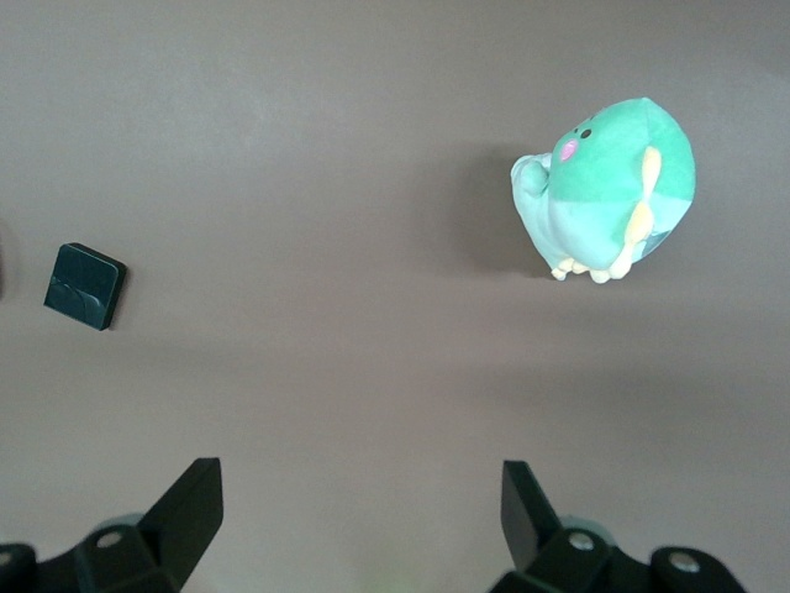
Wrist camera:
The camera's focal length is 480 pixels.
What three-part shift, in the hand's frame, reaches the plush, in millimeters?
=> right by 159, then up by 109, then forward by 194
